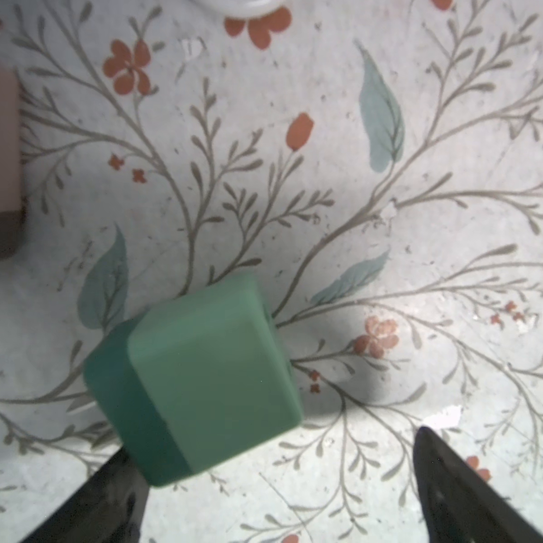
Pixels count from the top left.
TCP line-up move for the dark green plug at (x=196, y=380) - Left by 0.8in / up by 1.3in.
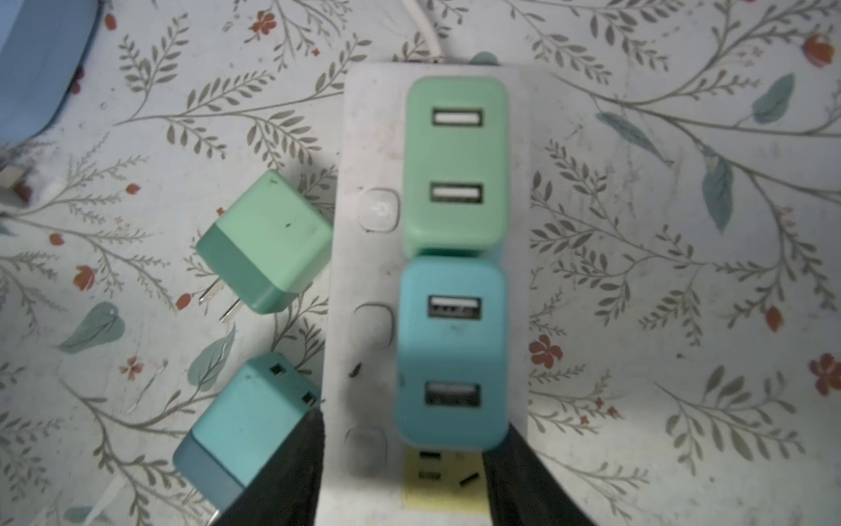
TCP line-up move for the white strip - Left by 0.6in / up by 1.2in.
